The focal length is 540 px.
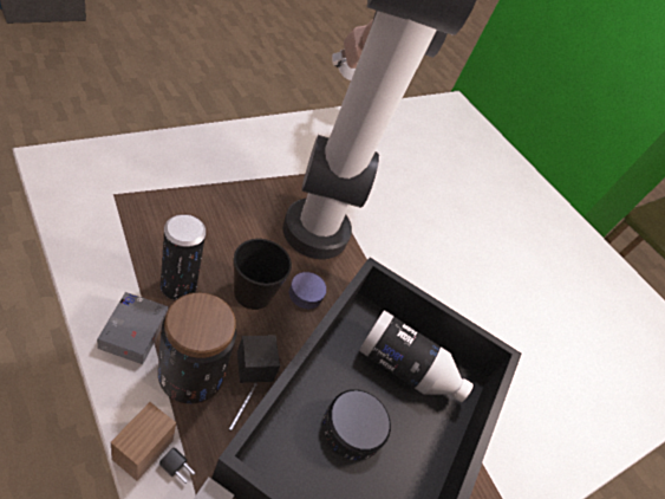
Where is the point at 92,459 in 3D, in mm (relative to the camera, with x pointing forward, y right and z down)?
(1378, -630, 551)

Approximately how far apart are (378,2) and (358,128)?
0.179 m

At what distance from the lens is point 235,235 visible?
881 millimetres

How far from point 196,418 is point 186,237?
230 mm

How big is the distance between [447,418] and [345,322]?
0.199m

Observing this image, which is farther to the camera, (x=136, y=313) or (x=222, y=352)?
(x=136, y=313)

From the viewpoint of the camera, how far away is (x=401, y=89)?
650mm

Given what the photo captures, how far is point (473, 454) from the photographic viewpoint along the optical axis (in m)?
0.675

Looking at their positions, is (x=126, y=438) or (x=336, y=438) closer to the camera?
(x=126, y=438)

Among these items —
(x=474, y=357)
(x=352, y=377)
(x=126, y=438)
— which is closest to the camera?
(x=126, y=438)

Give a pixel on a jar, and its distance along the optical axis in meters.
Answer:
[195, 348], 0.585 meters

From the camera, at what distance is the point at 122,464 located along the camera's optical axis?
1.960ft

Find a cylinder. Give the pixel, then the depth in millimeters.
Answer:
(307, 290), 826 millimeters

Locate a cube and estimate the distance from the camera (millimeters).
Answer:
(258, 358), 699 millimeters

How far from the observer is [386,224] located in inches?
39.45

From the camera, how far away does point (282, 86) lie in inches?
106.17

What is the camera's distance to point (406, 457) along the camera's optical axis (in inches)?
28.38

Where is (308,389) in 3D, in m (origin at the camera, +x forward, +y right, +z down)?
(0.741, -0.033, 0.193)

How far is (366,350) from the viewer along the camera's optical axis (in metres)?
0.768

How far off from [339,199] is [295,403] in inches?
11.91
